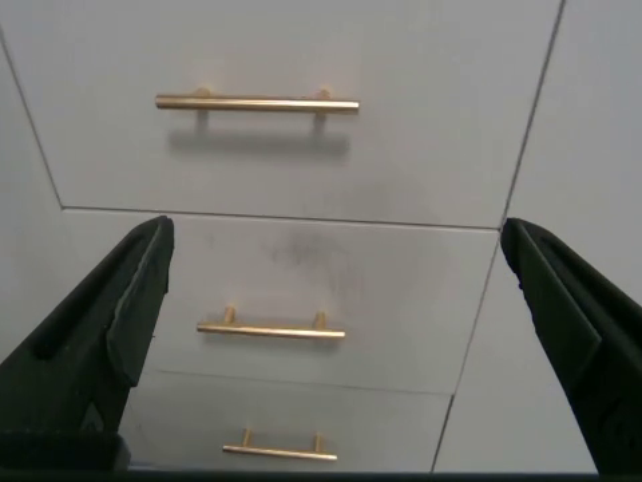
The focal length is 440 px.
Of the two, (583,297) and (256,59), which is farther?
(256,59)

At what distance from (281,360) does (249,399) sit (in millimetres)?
94

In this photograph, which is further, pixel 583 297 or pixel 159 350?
pixel 159 350

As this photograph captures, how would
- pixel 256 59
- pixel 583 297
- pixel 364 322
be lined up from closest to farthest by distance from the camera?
1. pixel 583 297
2. pixel 256 59
3. pixel 364 322

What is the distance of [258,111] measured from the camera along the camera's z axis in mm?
325

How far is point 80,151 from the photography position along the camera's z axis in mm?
366

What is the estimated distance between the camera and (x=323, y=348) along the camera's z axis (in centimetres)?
50.2

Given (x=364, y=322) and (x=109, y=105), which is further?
(x=364, y=322)

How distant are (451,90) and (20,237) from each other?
1.398 feet

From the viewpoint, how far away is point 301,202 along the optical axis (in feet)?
1.294

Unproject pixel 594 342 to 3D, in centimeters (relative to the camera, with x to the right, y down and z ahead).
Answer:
(5.5, 2.1, 8.9)

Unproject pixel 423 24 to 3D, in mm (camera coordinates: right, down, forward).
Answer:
(72, -153, 308)

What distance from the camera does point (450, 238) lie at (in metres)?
0.413

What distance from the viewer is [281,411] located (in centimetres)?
58.0

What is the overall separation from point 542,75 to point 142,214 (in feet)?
1.166

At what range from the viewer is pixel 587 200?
0.387 meters

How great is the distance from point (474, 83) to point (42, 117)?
0.346m

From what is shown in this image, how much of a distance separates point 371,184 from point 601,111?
186mm

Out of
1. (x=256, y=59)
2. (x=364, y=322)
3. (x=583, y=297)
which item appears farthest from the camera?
(x=364, y=322)

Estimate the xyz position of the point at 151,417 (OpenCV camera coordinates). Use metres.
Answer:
(-0.238, 0.248, 0.604)

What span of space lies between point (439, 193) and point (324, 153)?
0.108 m

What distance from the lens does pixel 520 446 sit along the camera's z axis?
60.8cm

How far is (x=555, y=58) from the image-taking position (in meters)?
0.320
